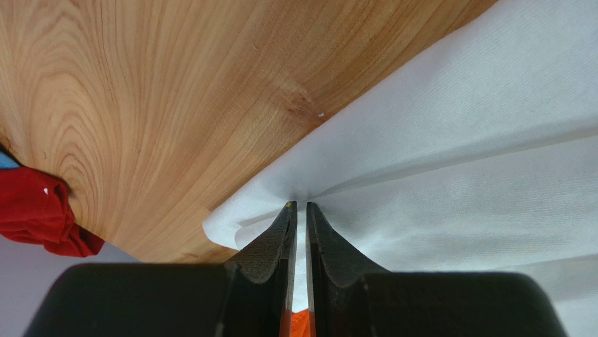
Once the photo is flipped left to right, which side of the frame holds the white cloth at (445, 172), left or right?
=> left
Would the centre of the photo get closer to the white cloth at (445, 172) if the white cloth at (445, 172) were nudged slightly rightward?
=> no
